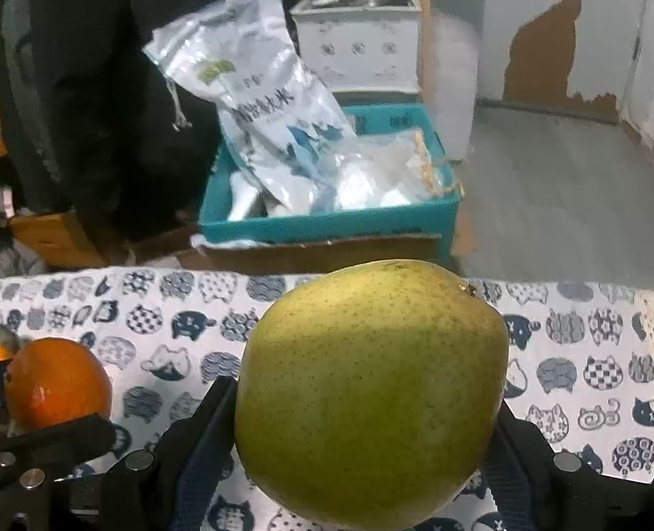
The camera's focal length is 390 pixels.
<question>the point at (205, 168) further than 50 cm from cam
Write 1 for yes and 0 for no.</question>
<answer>1</answer>
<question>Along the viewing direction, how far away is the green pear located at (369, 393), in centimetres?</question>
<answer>7.0 cm</answer>
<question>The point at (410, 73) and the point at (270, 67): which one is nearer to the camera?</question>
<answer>the point at (270, 67)</answer>
